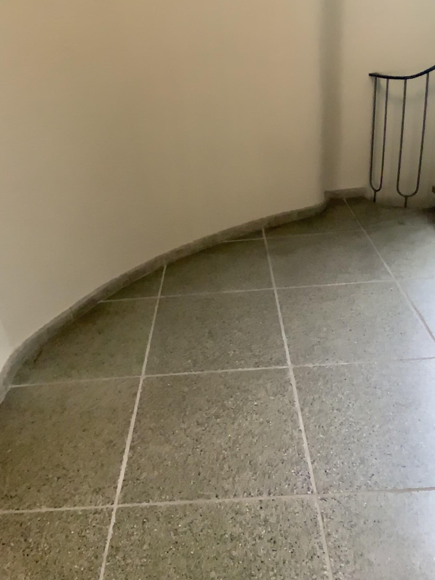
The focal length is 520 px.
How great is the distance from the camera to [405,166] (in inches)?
150

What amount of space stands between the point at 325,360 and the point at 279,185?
1727 mm

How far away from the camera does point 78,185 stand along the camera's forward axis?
274 cm

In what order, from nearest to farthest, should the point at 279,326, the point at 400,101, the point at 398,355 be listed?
1. the point at 398,355
2. the point at 279,326
3. the point at 400,101

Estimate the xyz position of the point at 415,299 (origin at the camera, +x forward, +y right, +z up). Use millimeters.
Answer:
(2722, 1038, -52)

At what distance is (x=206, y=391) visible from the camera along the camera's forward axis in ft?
7.32

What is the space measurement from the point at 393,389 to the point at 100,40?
2.18m

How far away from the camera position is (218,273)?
126 inches

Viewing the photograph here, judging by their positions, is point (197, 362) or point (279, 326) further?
point (279, 326)

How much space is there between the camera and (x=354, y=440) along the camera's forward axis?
6.27 feet

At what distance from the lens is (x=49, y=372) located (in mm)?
2459

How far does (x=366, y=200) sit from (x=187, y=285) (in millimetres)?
1798

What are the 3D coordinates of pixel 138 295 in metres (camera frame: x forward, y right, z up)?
(3.05, -0.46, -0.03)

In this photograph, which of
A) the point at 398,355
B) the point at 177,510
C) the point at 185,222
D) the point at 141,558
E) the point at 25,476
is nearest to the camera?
the point at 141,558

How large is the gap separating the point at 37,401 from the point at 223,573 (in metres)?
1.16

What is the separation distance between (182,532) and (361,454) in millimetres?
683

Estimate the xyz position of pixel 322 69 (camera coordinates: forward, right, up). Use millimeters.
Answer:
(3637, 742, 1548)

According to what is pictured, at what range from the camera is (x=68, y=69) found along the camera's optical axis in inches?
99.5

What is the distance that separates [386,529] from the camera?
1.59 meters

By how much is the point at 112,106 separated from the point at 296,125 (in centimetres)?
134

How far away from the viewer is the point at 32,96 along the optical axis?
239cm

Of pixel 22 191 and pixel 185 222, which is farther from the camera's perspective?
pixel 185 222

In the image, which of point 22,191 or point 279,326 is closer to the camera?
point 22,191
